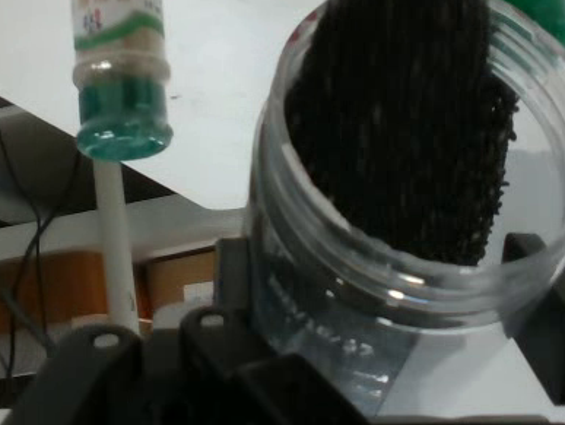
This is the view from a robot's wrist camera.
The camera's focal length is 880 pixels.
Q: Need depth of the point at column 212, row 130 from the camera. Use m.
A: roughly 0.634 metres
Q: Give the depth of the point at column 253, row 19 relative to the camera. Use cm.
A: roughly 46.8 centimetres
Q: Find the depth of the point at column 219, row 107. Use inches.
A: roughly 23.1 inches
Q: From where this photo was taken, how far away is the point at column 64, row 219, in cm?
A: roughly 130.4 centimetres
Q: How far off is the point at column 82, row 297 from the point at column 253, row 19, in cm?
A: roughly 90.1 centimetres
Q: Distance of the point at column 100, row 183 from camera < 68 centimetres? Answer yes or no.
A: no
